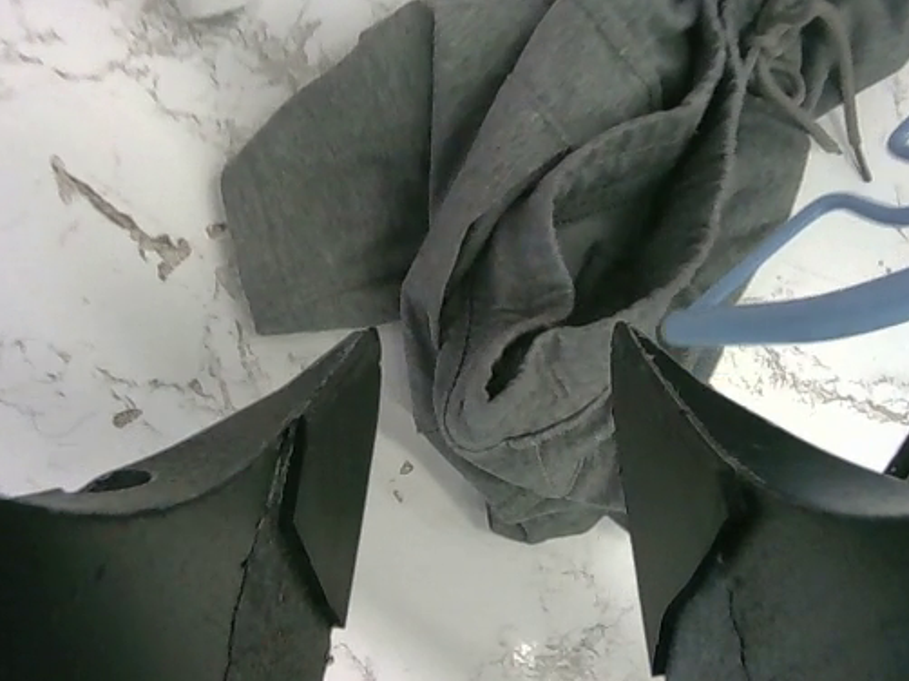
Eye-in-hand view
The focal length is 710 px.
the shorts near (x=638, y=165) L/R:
right
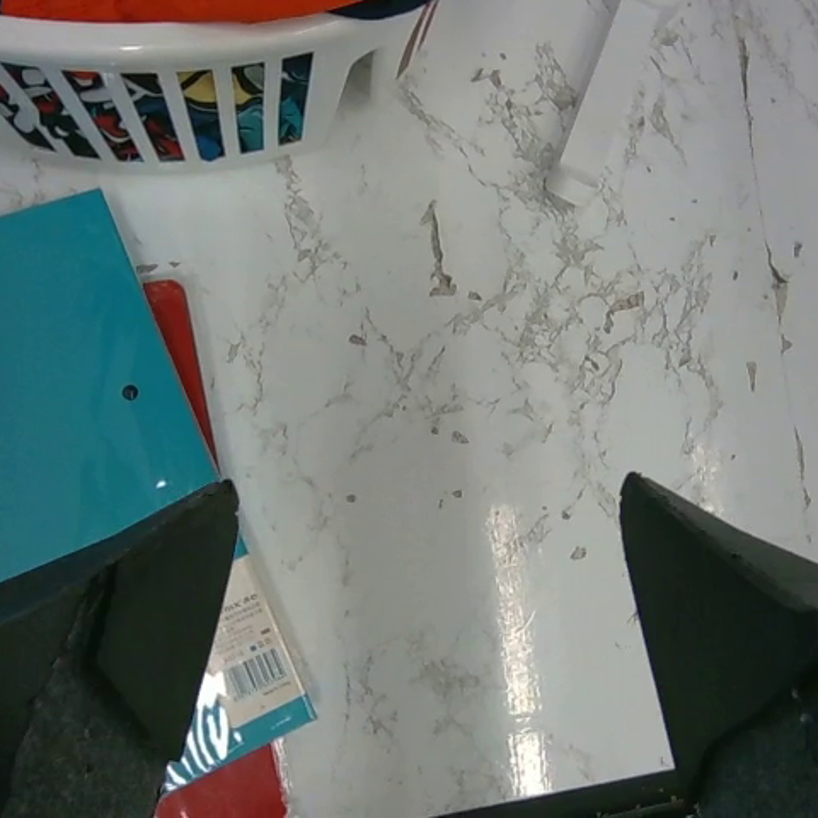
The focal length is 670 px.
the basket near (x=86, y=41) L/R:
left
